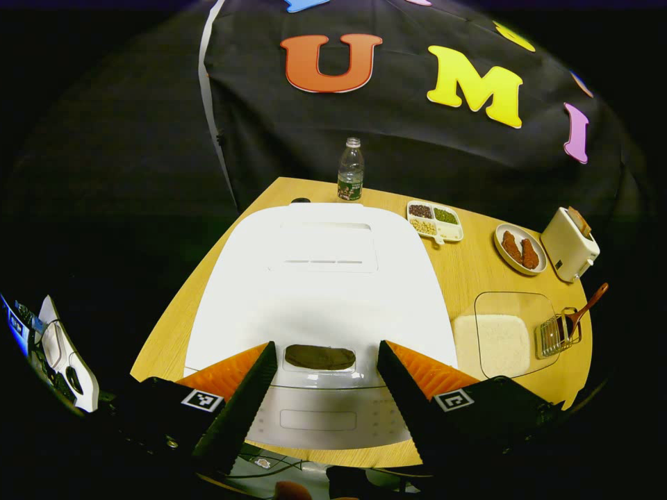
[request] Between the spot at pixel (273, 123) and the spot at pixel (451, 294), which is at greater depth?
[reply] The spot at pixel (273, 123)
[request] Check whether the distance from the camera to the spot at pixel (276, 351) is below 200 millimetres.
[reply] Yep
[request] Depth of the spot at pixel (477, 117) from the viewer? No need to be exact. Write numbers in words.
[reply] Four hundred forty-four millimetres
[request] What's the range from the camera to the spot at pixel (478, 221)? No need to be exact. Write numbers in words.
[reply] Five hundred forty-eight millimetres
[request] Tell me whether the spot at pixel (440, 157) is closer to the camera than the spot at pixel (281, 169).
[reply] Yep
[request] Measure the straight-line distance from the spot at pixel (273, 123) to the spot at pixel (478, 221). No need to be exact. Write numbers in words.
[reply] Seven hundred twenty-four millimetres
